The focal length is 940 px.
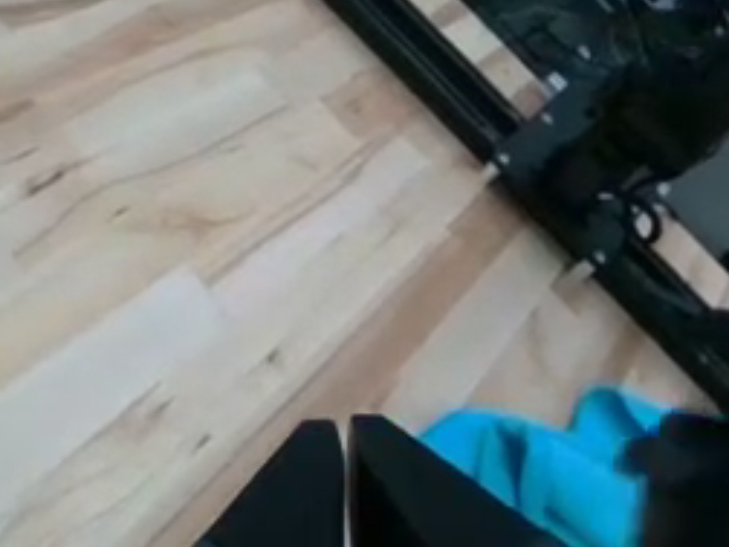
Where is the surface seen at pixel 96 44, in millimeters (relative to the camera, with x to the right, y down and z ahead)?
(-172, -146, 585)

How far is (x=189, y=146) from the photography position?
0.58 metres

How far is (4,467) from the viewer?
39.3 centimetres

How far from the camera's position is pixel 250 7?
2.349 feet

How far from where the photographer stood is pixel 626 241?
801mm

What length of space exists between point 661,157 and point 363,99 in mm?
225

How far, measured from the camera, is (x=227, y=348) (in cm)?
50.9

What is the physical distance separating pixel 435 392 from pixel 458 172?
0.740 ft

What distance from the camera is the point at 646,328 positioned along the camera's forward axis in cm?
78.5

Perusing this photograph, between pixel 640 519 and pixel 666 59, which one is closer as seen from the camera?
pixel 640 519

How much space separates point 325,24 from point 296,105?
11.8 centimetres

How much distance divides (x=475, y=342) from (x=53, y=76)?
323mm

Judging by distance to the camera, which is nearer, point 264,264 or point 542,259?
point 264,264

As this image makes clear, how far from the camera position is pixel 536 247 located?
758 mm

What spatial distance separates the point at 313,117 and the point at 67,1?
19.0cm

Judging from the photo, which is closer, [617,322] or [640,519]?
[640,519]

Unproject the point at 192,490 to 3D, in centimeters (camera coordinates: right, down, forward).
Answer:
(-8.4, 10.5, 44.5)

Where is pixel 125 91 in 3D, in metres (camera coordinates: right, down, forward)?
(-0.151, -0.115, 0.579)

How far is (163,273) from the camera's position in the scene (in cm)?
51.1

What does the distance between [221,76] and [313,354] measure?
0.718ft

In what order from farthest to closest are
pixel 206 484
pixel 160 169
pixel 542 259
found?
pixel 542 259 → pixel 160 169 → pixel 206 484

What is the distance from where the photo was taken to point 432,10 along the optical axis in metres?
0.87

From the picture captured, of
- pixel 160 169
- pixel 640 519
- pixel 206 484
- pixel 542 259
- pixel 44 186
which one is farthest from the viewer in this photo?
pixel 542 259
